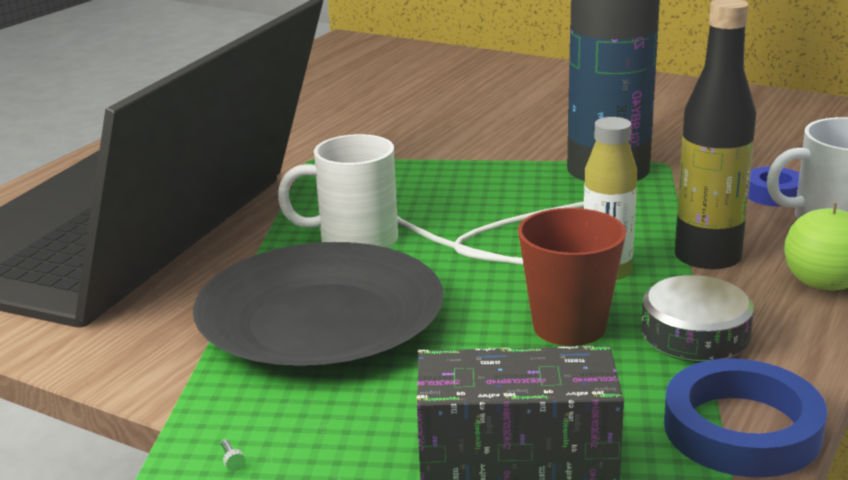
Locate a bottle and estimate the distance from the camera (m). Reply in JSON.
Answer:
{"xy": [717, 148], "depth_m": 0.963}

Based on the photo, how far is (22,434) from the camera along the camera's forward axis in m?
2.073

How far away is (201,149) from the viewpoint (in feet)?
3.326

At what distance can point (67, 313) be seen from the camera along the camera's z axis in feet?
3.151

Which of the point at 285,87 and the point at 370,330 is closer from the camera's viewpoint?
the point at 370,330

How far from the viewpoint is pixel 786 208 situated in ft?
3.682

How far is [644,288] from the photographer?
987 mm

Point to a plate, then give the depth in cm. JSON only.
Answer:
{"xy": [318, 303], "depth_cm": 97.5}

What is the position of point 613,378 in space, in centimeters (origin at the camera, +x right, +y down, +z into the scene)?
(12.2, 8.9, 73.4)

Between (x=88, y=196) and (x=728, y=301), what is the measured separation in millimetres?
657

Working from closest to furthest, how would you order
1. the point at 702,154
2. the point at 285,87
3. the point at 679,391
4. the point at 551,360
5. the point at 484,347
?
the point at 551,360 < the point at 679,391 < the point at 484,347 < the point at 702,154 < the point at 285,87

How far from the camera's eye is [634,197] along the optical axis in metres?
0.978

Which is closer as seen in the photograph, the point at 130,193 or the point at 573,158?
the point at 130,193

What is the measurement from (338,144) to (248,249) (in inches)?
5.16

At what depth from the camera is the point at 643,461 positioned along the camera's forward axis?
0.773 meters

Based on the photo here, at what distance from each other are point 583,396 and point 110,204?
1.360 ft

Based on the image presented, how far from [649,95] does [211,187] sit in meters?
0.448

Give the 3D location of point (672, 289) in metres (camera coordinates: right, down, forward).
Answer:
(0.198, 0.040, 0.912)

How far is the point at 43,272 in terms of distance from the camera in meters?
1.028
